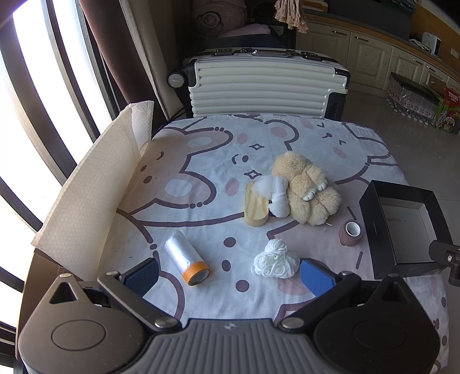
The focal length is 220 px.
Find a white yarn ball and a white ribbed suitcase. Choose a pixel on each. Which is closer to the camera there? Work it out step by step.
White yarn ball: at (274, 260), depth ≈ 30.2 cm
White ribbed suitcase: at (267, 86), depth ≈ 53.2 cm
Compare the depths: 30.2 < 53.2
Closer to the camera: white yarn ball
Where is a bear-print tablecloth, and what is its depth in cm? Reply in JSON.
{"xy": [201, 161], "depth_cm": 50.4}
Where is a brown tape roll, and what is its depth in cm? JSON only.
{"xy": [351, 233], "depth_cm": 35.7}
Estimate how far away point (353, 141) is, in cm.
52.8
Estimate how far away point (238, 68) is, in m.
0.492
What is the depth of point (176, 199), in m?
0.442
